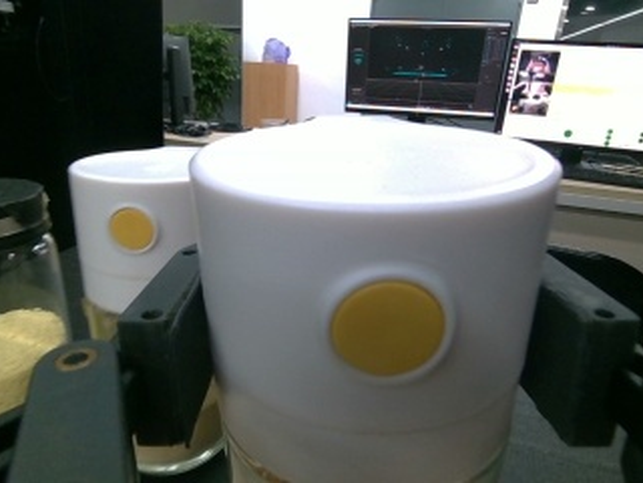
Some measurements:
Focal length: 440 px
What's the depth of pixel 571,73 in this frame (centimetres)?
It's about 147.8 cm away.
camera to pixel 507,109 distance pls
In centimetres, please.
Its depth is about 157.8 cm.
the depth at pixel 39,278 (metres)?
Depth: 0.201 m.
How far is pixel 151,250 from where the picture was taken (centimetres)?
Looks like 14.1 cm.
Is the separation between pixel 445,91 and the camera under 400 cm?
yes
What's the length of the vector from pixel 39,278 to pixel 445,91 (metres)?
Close to 1.707 m.
